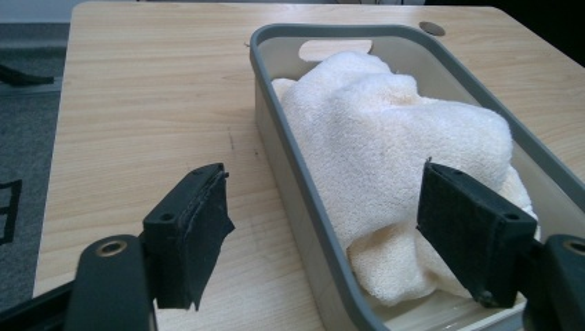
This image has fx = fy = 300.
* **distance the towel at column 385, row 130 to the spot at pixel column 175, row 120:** 0.206 metres.
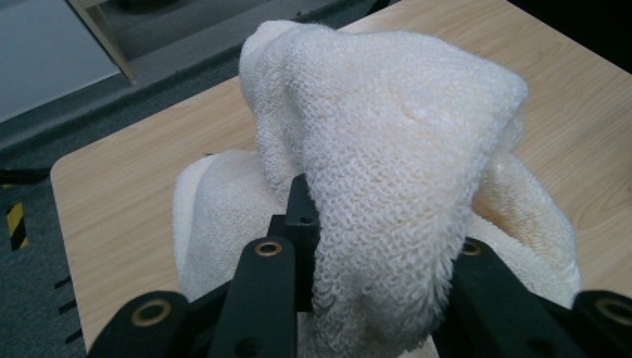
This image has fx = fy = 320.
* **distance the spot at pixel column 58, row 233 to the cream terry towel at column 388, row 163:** 1.306 metres.
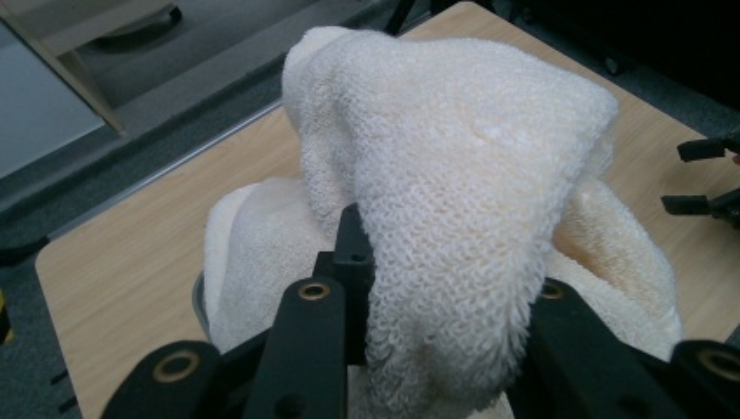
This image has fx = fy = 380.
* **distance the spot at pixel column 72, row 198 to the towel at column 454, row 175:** 1.585 metres.
